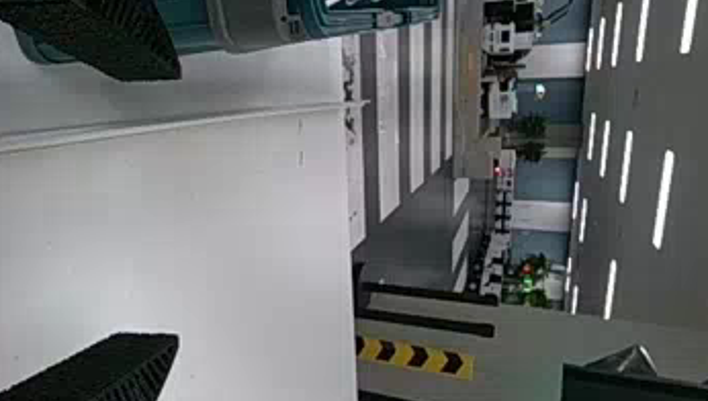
estimated depth of the point at (219, 154)	38 cm
estimated depth of the point at (136, 84)	30 cm
estimated depth of the point at (612, 3)	965 cm
estimated depth of the point at (295, 234)	52 cm
